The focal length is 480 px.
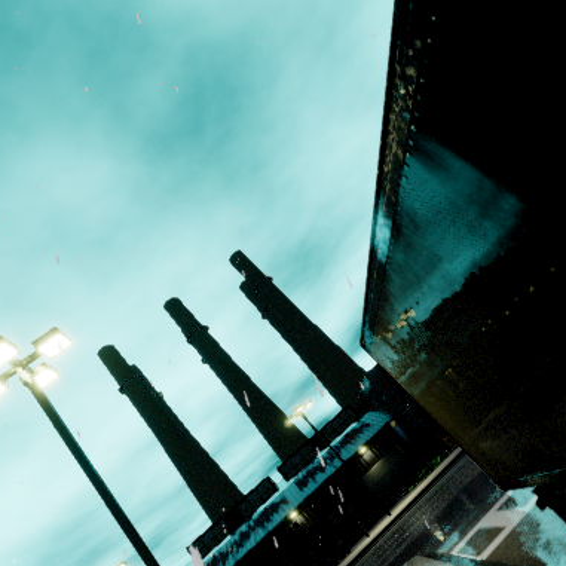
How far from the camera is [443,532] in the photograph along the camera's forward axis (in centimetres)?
1354

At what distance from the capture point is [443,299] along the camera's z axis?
4.13m

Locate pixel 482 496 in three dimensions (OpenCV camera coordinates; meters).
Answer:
(6.05, 6.50, 13.37)

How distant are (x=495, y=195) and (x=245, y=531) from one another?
1872 inches

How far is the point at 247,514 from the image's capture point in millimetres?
48464

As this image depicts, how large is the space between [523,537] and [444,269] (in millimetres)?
6710

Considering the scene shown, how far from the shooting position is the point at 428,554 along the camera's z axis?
40.1 ft

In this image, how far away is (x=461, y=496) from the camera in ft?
53.5

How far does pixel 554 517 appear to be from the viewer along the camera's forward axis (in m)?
7.29

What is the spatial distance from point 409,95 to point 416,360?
350 cm

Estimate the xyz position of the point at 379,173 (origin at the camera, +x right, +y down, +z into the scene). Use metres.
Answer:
(0.77, -0.84, 3.76)

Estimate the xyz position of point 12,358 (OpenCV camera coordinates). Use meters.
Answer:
(-6.29, 1.85, 11.59)

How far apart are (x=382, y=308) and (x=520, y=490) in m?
8.13

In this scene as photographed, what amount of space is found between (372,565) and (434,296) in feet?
67.0

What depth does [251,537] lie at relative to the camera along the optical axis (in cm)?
4106

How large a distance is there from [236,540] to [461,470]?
92.6ft

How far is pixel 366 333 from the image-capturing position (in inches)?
265

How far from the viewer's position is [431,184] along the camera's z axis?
129 inches

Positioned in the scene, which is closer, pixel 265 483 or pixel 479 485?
pixel 479 485
